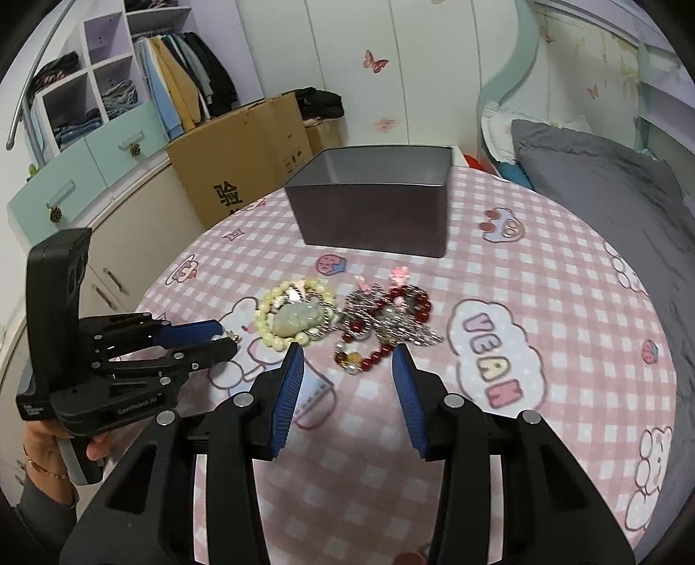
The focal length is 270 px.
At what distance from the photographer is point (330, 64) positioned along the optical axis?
3.290 feet

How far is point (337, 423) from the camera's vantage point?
5.56 inches

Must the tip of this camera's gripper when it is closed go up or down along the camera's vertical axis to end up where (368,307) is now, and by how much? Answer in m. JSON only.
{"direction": "up", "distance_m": 0.020}

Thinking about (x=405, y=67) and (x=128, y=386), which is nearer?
(x=128, y=386)

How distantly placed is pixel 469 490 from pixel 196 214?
118.3 cm

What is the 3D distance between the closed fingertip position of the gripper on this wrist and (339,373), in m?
0.040

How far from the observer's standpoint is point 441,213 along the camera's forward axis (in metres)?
0.187

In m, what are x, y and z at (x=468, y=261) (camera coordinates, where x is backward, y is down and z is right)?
(-0.208, -0.019, 0.102)

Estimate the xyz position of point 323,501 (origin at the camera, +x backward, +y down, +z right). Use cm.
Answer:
(-10.9, 11.6, -1.2)

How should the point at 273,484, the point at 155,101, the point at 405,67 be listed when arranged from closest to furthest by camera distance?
the point at 273,484, the point at 155,101, the point at 405,67

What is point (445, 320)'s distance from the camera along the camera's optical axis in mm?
174

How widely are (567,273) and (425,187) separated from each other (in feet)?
0.479

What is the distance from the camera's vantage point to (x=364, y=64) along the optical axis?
3.225 feet

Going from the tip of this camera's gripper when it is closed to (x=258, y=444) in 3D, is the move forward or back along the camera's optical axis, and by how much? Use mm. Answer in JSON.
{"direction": "back", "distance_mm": 67}

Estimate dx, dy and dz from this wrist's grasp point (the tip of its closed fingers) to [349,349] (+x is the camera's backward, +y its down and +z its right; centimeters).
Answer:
(-4.6, 0.7, 0.1)

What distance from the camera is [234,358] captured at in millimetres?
186

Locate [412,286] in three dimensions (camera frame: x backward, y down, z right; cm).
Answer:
(-19.2, 0.2, 4.8)

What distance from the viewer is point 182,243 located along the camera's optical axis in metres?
0.931

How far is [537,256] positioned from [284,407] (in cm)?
23.0

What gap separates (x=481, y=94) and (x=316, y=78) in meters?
0.826

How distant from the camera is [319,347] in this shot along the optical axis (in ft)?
0.592

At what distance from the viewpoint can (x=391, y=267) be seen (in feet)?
0.721

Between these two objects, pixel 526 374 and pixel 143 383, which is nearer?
pixel 143 383

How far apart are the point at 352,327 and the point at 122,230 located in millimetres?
914

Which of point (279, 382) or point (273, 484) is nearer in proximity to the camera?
point (279, 382)

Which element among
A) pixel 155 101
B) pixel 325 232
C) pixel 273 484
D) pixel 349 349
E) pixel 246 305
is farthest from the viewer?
pixel 155 101

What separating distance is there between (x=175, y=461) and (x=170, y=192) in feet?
3.562
